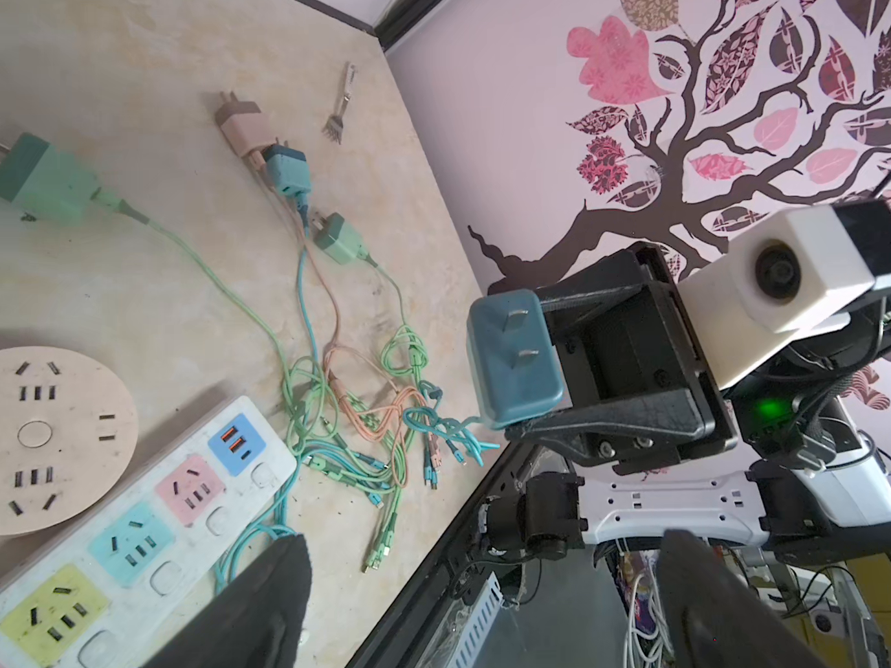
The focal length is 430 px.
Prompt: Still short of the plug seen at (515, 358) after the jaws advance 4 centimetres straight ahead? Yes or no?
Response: yes

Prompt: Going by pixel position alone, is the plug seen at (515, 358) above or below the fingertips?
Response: above

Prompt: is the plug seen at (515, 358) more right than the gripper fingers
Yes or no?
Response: yes

